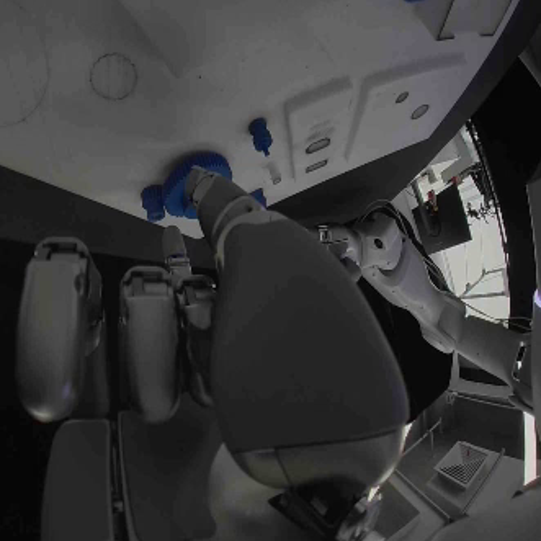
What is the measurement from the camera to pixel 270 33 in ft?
0.275

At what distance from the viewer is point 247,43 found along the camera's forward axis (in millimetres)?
84

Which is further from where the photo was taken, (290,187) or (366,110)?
(290,187)

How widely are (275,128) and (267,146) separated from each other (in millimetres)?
21

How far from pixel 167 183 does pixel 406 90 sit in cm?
21.5

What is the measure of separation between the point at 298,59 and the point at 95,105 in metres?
0.115

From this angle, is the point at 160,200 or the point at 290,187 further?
the point at 290,187

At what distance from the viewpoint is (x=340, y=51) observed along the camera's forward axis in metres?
0.108

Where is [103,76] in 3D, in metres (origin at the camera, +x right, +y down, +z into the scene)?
(-0.074, -0.072, 0.065)

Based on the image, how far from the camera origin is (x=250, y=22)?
0.226ft

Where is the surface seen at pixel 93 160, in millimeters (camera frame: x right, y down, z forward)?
(-112, -57, 103)

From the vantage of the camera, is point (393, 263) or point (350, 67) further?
point (393, 263)

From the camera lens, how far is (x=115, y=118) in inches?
3.46

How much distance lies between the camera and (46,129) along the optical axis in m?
0.065

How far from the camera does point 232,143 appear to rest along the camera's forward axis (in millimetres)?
156

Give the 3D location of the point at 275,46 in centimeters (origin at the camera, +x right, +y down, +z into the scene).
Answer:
(0.7, -9.4, 9.2)

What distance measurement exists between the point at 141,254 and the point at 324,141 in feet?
0.917

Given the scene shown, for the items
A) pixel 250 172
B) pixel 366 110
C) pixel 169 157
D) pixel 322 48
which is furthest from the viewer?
pixel 250 172

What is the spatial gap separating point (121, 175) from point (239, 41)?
0.373ft

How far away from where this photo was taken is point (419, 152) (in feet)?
1.074

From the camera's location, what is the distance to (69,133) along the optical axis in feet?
0.251

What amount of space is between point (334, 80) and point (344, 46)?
0.025 m

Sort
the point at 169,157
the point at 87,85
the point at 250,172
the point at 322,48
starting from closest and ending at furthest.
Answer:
the point at 87,85
the point at 322,48
the point at 169,157
the point at 250,172
